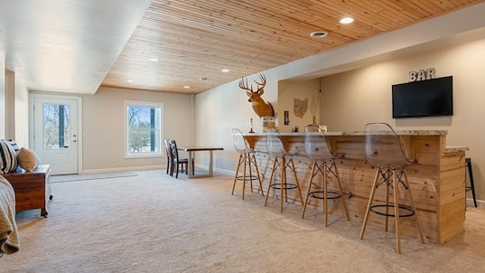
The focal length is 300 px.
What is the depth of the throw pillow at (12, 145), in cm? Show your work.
Edges: (4, 140), (17, 152)
Physical size: about 25.1 cm
Size in the image = sqrt((17 - 4)^2 + (152 - 140)^2) = 18 px
Distance = focal length * physical size / size in the image = 300 * 25.1 / 18 = 418.3 cm
